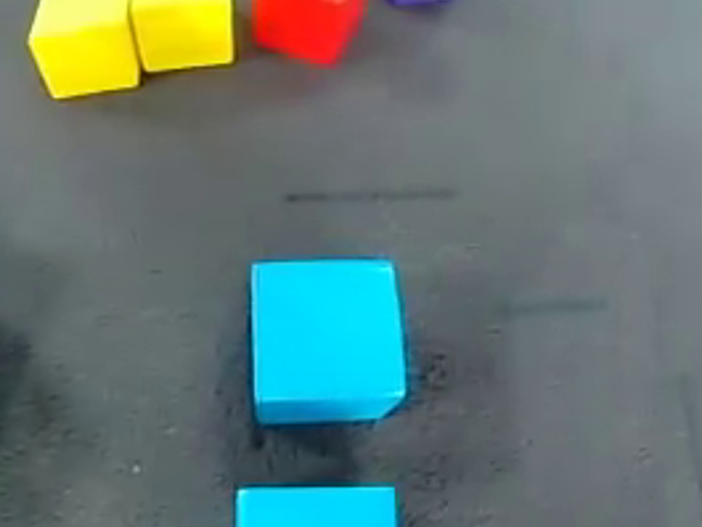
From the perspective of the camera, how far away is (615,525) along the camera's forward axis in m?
0.130

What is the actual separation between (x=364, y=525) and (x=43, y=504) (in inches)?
3.19

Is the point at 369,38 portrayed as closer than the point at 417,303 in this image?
No

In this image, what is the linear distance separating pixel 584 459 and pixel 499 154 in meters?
0.098

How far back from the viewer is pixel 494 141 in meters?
0.178

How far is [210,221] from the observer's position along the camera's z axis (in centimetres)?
15.1

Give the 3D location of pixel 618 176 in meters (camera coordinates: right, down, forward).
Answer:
(0.094, -0.034, 0.182)

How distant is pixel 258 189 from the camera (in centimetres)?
15.8

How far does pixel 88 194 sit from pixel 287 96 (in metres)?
0.068

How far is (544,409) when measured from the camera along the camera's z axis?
142mm

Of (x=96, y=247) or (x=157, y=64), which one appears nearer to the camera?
(x=96, y=247)

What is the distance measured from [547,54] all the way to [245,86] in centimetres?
11.8

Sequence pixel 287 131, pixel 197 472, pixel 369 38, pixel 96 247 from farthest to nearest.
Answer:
pixel 369 38 → pixel 287 131 → pixel 96 247 → pixel 197 472

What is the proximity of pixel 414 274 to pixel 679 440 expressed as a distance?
0.097 metres

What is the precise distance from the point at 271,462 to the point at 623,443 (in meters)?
0.099

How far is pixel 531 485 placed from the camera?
13.2cm

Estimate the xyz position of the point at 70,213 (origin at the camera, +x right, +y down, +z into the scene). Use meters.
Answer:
(-0.080, -0.017, 0.147)

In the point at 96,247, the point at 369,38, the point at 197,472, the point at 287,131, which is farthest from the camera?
the point at 369,38

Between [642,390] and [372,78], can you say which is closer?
[642,390]

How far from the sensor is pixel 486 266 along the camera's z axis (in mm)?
157

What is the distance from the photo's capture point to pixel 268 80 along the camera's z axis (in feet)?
0.577

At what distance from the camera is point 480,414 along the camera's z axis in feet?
0.454

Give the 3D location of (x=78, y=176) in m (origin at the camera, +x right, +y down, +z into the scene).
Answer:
(-0.080, -0.029, 0.152)
